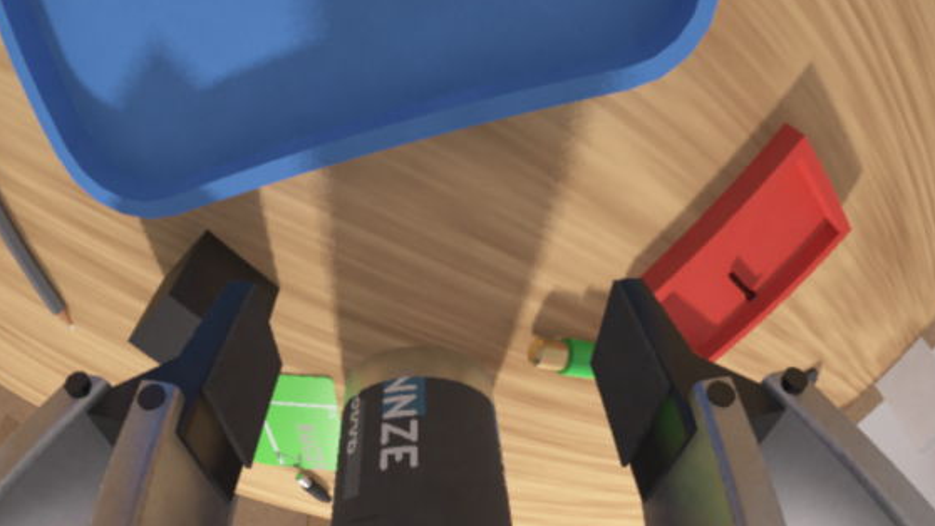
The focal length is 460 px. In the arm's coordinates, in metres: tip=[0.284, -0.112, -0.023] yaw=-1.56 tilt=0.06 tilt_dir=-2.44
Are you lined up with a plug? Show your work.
Plug: pixel (562, 355)
Going straight down, the gripper lands at: (427, 186)
Error right in the picture: about 0.047 m
Error up in the picture: about -0.065 m
Picture right, in the arm's axes = (cos(yaw), sin(yaw)) = (cos(-1.56), sin(-1.56)) = (0.011, -1.000)
Picture up, in the arm's axes = (-sin(yaw), cos(yaw)) = (1.000, 0.011)
Move = error right * picture right + error up * picture up = 0.047 * (0.011, -1.000) + (-0.065) * (1.000, 0.011) = (-0.064, -0.048) m
Target = tip + move = (0.284, -0.112) + (-0.064, -0.048) = (0.220, -0.160) m
Length of the move = sqrt((-0.064)^2 + (-0.048)^2) = 0.080 m
Lined up (within 0.02 m)? 0.080 >= 0.02, so no
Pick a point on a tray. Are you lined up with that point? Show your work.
Tray: pixel (307, 7)
Going straight down, the gripper lands at: (427, 186)
Error right in the picture: about -0.028 m
Error up in the picture: about 0.053 m
Picture right, in the arm's axes = (cos(yaw), sin(yaw)) = (cos(-1.56), sin(-1.56)) = (0.011, -1.000)
Picture up, in the arm's axes = (-sin(yaw), cos(yaw)) = (1.000, 0.011)
Move = error right * picture right + error up * picture up = -0.028 * (0.011, -1.000) + 0.053 * (1.000, 0.011) = (0.053, 0.029) m
Target = tip + move = (0.284, -0.112) + (0.053, 0.029) = (0.337, -0.083) m
Length of the move = sqrt(0.053^2 + 0.029^2) = 0.060 m
Lined up (within 0.02 m)? 0.060 >= 0.02, so no
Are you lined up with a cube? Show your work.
Cube: pixel (193, 297)
Going straight down, the gripper lands at: (427, 186)
Error right in the picture: about -0.068 m
Error up in the picture: about -0.017 m
Picture right, in the arm's axes = (cos(yaw), sin(yaw)) = (cos(-1.56), sin(-1.56)) = (0.011, -1.000)
Picture up, in the arm's axes = (-sin(yaw), cos(yaw)) = (1.000, 0.011)
Move = error right * picture right + error up * picture up = -0.068 * (0.011, -1.000) + (-0.017) * (1.000, 0.011) = (-0.018, 0.068) m
Target = tip + move = (0.284, -0.112) + (-0.018, 0.068) = (0.266, -0.044) m
Length of the move = sqrt((-0.018)^2 + 0.068^2) = 0.070 m
Lined up (within 0.02 m)? 0.070 >= 0.02, so no
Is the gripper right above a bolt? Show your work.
Bolt: pixel (743, 287)
Going straight down, the gripper lands at: (427, 186)
Error right in the picture: about 0.124 m
Error up in the picture: about -0.042 m
Picture right, in the arm's axes = (cos(yaw), sin(yaw)) = (cos(-1.56), sin(-1.56)) = (0.011, -1.000)
Picture up, in the arm's axes = (-sin(yaw), cos(yaw)) = (1.000, 0.011)
Move = error right * picture right + error up * picture up = 0.124 * (0.011, -1.000) + (-0.042) * (1.000, 0.011) = (-0.041, -0.124) m
Target = tip + move = (0.284, -0.112) + (-0.041, -0.124) = (0.243, -0.236) m
Length of the move = sqrt((-0.041)^2 + (-0.124)^2) = 0.131 m
Lined up (within 0.02 m)? 0.131 >= 0.02, so no
